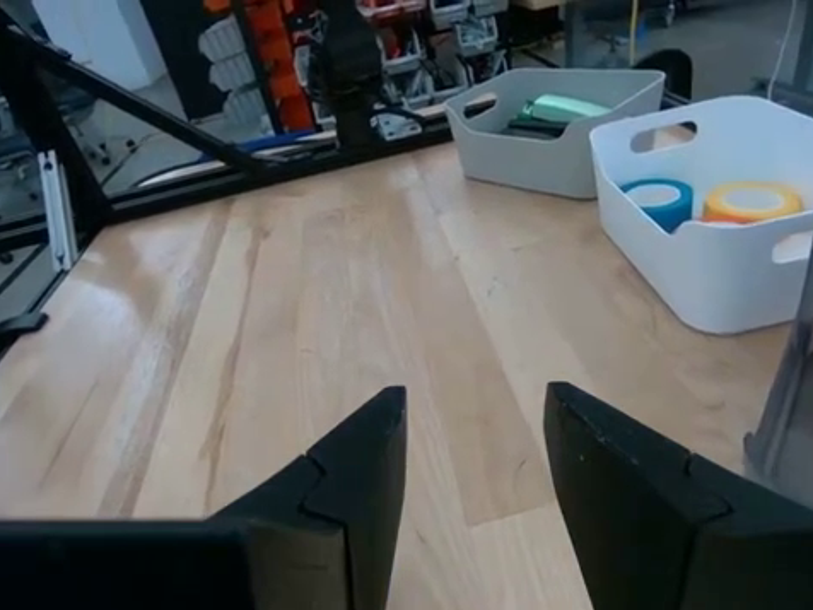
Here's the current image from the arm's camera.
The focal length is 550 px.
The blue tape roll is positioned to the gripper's right.
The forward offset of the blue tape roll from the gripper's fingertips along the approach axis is 352 millimeters.
